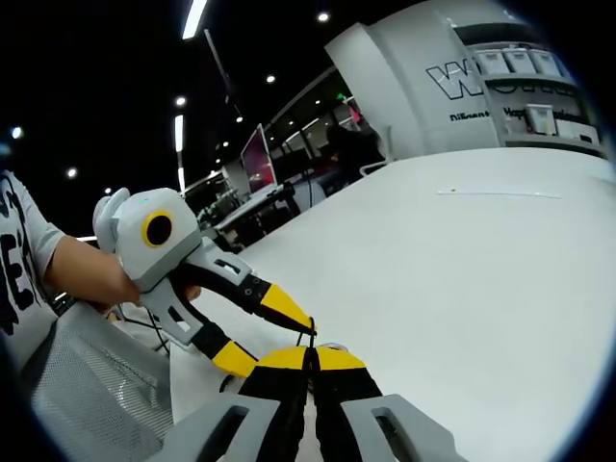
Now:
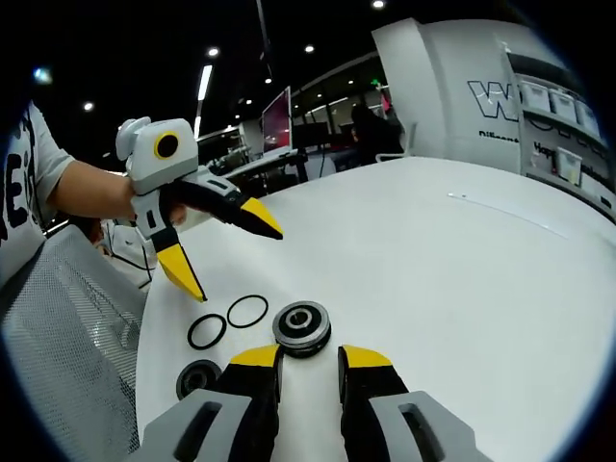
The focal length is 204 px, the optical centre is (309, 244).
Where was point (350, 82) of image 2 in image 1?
[317, 102]
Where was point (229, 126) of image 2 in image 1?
[212, 172]
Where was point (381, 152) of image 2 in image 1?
[364, 165]
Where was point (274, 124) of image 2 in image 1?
[255, 161]
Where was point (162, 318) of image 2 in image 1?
[190, 378]
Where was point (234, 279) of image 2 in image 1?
[251, 330]
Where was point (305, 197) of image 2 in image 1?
[301, 232]
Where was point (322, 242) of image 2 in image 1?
[327, 275]
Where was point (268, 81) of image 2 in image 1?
[239, 120]
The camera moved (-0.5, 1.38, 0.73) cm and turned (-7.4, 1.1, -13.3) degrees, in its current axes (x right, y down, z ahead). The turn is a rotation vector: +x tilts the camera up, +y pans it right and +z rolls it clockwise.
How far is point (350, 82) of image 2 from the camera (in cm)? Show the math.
In image 1: (317, 102)
Lens distortion: too large to triangulate
Estimated depth ≈ 283.4 cm
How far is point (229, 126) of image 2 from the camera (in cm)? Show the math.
In image 1: (212, 172)
Lens distortion: too large to triangulate
Estimated depth ≈ 426.6 cm
